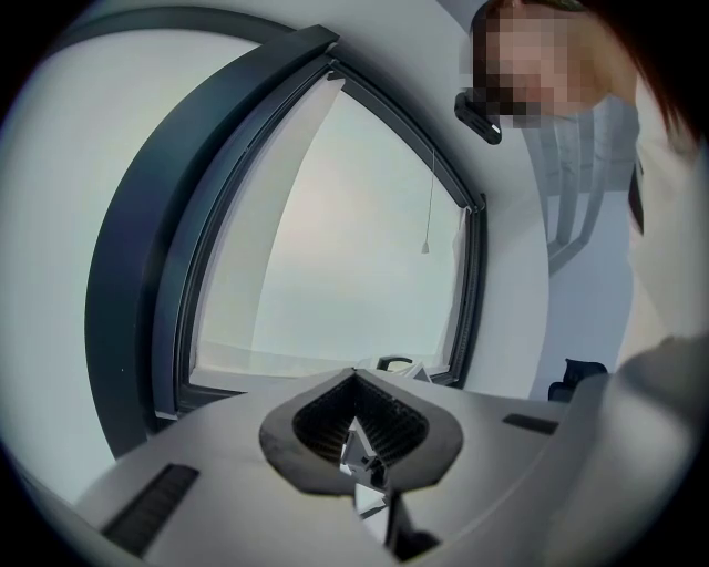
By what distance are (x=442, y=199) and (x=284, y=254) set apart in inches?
24.22

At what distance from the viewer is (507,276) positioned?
52.7cm

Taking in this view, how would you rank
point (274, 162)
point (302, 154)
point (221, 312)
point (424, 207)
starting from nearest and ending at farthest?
point (221, 312) < point (274, 162) < point (302, 154) < point (424, 207)

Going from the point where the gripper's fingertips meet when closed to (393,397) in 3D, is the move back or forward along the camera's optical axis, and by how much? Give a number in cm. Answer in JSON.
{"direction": "back", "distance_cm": 4.1}

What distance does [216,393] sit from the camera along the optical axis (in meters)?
0.169

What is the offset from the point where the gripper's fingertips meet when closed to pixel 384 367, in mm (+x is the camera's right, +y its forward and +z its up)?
(68, 268, -147)

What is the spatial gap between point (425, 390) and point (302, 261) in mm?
274

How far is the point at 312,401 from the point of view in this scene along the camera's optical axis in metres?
0.066

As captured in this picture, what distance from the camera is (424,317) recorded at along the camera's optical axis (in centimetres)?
51.1

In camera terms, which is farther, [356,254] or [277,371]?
[356,254]

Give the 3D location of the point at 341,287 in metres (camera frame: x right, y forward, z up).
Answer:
(-0.024, 0.342, -0.005)

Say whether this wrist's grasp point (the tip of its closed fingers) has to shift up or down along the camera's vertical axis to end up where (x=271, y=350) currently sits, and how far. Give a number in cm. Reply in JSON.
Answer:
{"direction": "down", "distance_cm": 6.3}

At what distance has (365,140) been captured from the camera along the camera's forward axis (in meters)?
0.360

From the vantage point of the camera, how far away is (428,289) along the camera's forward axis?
515mm

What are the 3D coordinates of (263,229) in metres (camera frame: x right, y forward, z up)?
(-0.151, 0.253, 0.092)

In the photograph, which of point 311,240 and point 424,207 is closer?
point 311,240

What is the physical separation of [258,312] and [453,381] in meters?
0.685

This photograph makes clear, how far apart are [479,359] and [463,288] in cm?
29.3

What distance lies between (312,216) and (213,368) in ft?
1.050

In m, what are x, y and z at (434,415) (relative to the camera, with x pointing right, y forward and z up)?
(0.032, 0.053, -0.052)

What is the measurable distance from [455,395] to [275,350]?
0.941 feet

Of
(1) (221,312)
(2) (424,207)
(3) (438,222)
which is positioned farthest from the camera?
(3) (438,222)

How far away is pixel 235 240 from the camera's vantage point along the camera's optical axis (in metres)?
0.229

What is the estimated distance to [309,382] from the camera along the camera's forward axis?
84mm

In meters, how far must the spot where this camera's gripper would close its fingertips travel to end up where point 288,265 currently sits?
0.227

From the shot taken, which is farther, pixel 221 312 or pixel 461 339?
pixel 461 339

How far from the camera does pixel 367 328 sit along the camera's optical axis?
383mm
